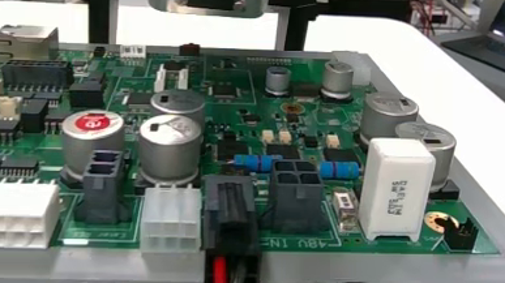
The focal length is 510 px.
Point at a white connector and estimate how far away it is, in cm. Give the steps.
Location: (168, 224)
Edge pixels: (170, 187), (170, 252)
Span in the image = 252 - 187 = 65 px
Physical span ~ 1.6 cm
Distance from the camera = focal length * physical span / span in the image = 510 * 1.6 / 65 = 12.6 cm
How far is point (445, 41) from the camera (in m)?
1.534
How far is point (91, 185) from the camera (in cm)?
12.8
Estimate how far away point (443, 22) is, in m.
2.575
